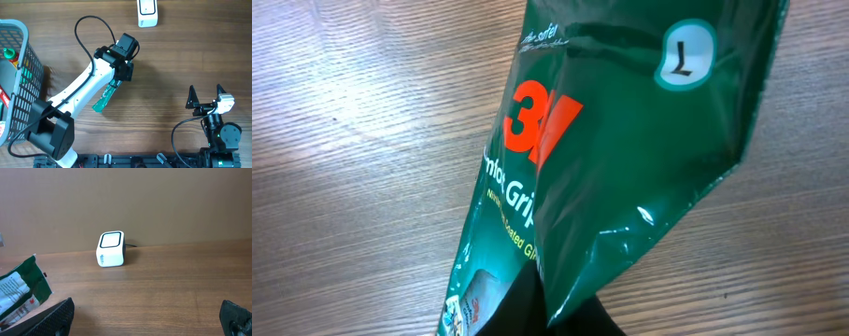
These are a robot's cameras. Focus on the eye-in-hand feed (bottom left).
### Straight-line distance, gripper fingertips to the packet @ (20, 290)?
about 0.203 m

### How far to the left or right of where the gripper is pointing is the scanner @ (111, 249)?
left: 0.121 m

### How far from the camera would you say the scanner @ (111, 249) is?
about 0.503 m

